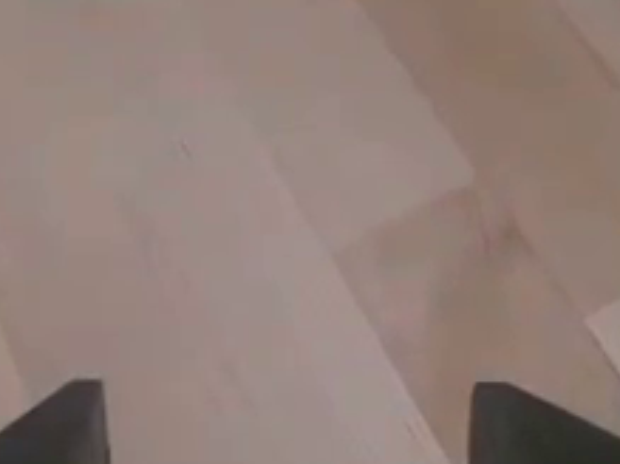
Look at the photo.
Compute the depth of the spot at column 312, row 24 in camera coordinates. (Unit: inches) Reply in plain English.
The distance from the camera to the spot at column 312, row 24 is 11.2 inches.

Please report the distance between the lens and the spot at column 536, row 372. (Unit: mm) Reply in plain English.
Measured from the camera, the spot at column 536, row 372 is 232 millimetres away.

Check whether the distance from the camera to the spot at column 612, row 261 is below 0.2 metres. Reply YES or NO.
NO

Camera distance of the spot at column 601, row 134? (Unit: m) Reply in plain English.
Measured from the camera, the spot at column 601, row 134 is 0.259 metres away.

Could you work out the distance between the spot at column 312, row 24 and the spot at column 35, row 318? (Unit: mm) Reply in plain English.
Taking depth into account, the spot at column 312, row 24 and the spot at column 35, row 318 are 121 millimetres apart.

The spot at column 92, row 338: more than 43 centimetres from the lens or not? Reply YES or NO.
NO

